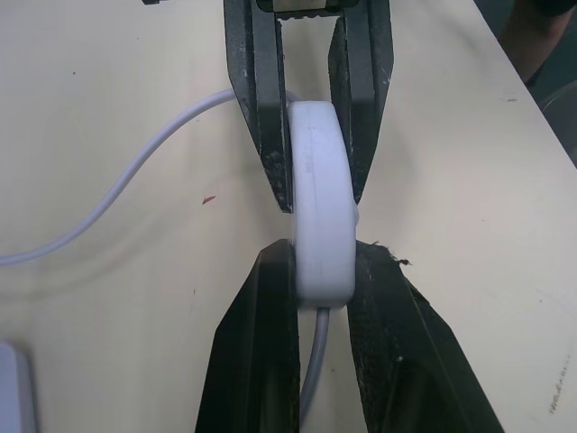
What's the camera's distance to point (263, 65) in cm? -> Point (263, 65) sits 10 centimeters from the camera.
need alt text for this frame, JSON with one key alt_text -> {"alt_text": "Black gripper jaws around a rounded white piece with a thin cable, over a pale tabletop"}
Find the depth of the small flat white oblong switch at (319, 211). (Unit: cm) -> The small flat white oblong switch at (319, 211) sits 8 centimeters from the camera.
Estimate the distance between the camera and point (381, 70). (Unit: cm) -> The z-distance from the camera to point (381, 70) is 10 centimeters.
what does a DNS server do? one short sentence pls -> A DNS server translates domain names into IP addresses.
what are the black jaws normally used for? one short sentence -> They are used to grasp and hold objects.
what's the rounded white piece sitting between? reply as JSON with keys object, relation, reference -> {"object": "rounded white piece", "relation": "between", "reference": "black gripper jaws"}
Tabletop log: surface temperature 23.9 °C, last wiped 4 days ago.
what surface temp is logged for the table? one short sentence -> The table's logged surface temperature is 23.9 °C.
